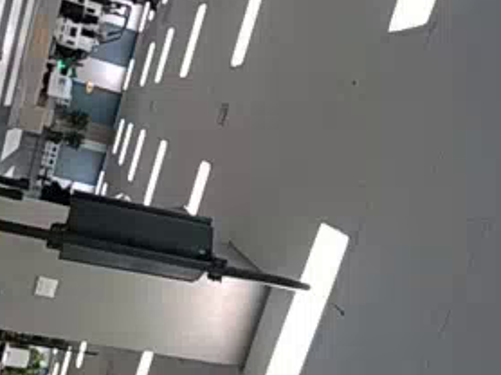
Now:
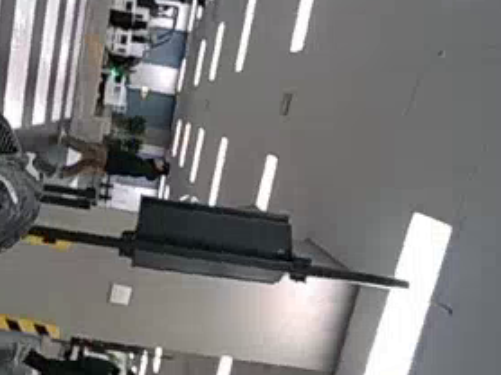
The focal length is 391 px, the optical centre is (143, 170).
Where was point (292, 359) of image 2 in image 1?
[206, 354]
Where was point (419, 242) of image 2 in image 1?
[322, 249]
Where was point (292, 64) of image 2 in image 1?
[232, 76]
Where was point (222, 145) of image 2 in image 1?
[161, 147]
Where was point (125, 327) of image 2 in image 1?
[48, 319]
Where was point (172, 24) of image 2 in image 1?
[123, 22]
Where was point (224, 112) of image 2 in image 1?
[166, 116]
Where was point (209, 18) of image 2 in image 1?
[160, 22]
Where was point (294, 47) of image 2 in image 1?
[235, 61]
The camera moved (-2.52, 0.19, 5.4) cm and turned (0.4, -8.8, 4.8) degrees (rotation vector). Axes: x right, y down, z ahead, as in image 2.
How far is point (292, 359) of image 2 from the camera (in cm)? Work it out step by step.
Same point in image 1: (206, 354)
Lens distortion: small
Without the rotation = (206, 354) rotated by (-0.4, 8.8, -4.8) degrees = (286, 356)
Disparity in x = 286 − 292 = -6 px, too small to triangulate
Estimated depth ≈ 254.9 cm
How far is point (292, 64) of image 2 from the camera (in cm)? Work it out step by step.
Same point in image 1: (232, 76)
Lens distortion: small
Without the rotation = (232, 76) rotated by (-0.4, 8.8, -4.8) degrees = (289, 65)
Disparity in x = 289 − 292 = -3 px, too small to triangulate
Estimated depth ≈ 418.1 cm
